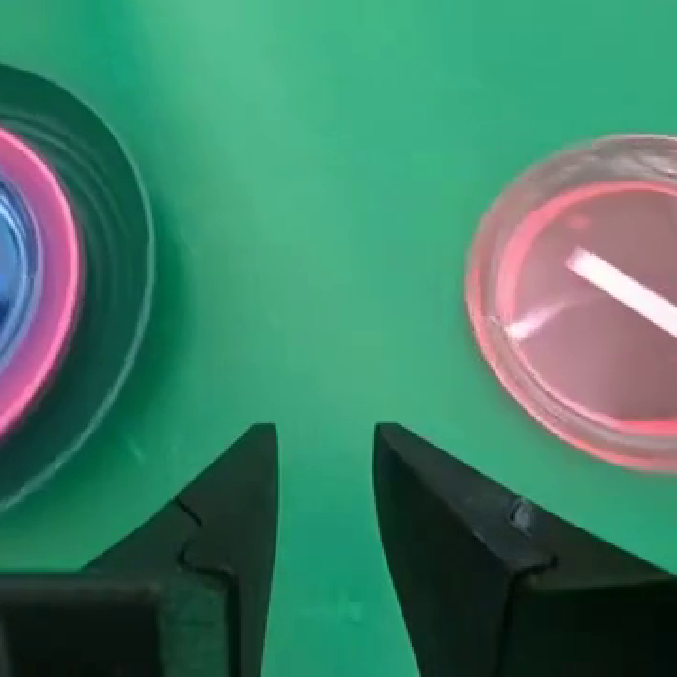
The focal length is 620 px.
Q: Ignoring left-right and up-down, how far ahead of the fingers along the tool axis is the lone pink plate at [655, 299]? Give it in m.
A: 0.173 metres.
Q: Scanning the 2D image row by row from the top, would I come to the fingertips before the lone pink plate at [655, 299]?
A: No.
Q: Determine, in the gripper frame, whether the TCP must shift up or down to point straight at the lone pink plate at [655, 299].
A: Down.
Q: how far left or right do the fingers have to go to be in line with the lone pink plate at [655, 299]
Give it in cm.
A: Right by 16.9 centimetres.
